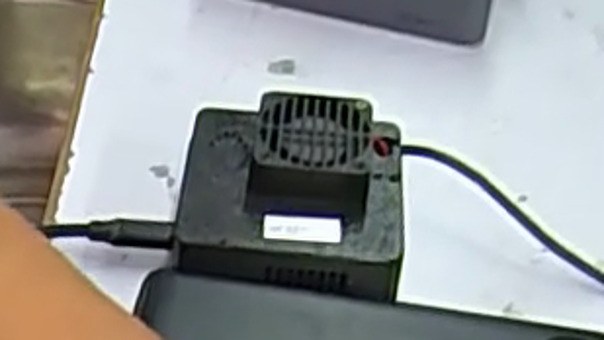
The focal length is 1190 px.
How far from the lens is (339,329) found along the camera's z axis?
0.38 metres

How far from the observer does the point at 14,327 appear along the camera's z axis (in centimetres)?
26.6

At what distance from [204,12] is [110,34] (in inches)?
1.80

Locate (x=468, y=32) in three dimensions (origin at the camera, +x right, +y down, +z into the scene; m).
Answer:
(0.076, -0.063, 0.540)

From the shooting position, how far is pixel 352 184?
405mm

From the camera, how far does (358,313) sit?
1.272ft

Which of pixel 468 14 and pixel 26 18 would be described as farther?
pixel 26 18

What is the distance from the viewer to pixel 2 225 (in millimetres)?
284

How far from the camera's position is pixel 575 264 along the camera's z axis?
1.449 ft

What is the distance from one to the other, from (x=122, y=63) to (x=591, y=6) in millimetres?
229

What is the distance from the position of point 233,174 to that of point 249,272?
4.3cm

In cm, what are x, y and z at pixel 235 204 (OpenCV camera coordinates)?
(-2.3, 1.2, 41.1)

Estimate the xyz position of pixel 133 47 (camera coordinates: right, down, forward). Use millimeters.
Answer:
(-76, -55, 535)

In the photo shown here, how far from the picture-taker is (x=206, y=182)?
0.42m

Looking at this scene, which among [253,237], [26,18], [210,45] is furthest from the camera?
[26,18]

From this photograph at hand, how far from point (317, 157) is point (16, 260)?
0.16 metres

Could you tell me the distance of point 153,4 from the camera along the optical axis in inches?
22.05

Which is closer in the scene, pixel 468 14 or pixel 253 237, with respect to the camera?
pixel 253 237

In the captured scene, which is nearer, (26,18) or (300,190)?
(300,190)

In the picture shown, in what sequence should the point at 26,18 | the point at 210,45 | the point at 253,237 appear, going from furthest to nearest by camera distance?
the point at 26,18
the point at 210,45
the point at 253,237

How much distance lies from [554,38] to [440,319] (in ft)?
0.72

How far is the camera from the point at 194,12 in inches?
21.77

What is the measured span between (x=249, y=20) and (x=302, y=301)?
19.7 centimetres
